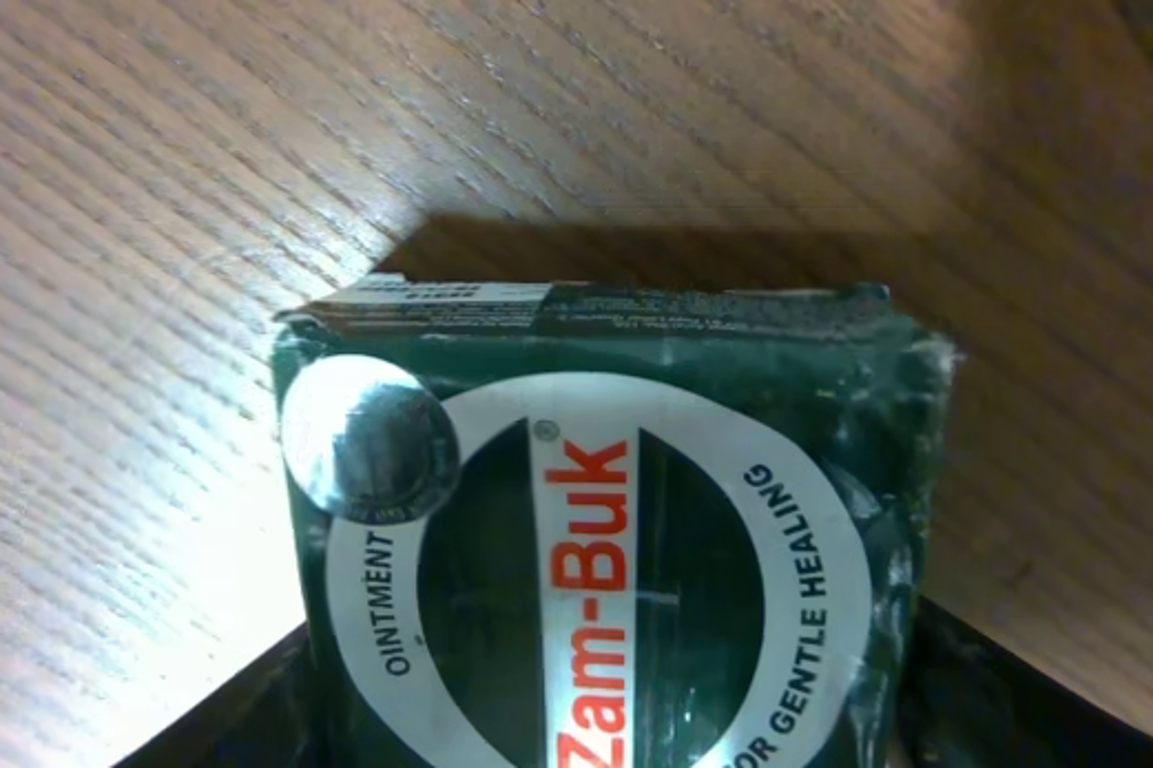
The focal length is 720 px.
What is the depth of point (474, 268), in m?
0.086
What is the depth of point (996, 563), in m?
0.093
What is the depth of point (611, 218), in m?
0.082
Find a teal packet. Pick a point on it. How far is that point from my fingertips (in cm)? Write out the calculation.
Where the fingertips would meet: at (585, 656), depth ≈ 9.5 cm
Teal packet: at (609, 470), depth ≈ 6.4 cm
Forward = object depth - fingertip depth = 6.4 - 9.5 = -3.1 cm
Right of the fingertips ≈ 0.2 cm
Down from the fingertips ≈ -2.8 cm
Straight-line distance = √(forward² + right² + down²) = √((-3.1)² + 0.2² + (-2.8)²) = 4.2 cm
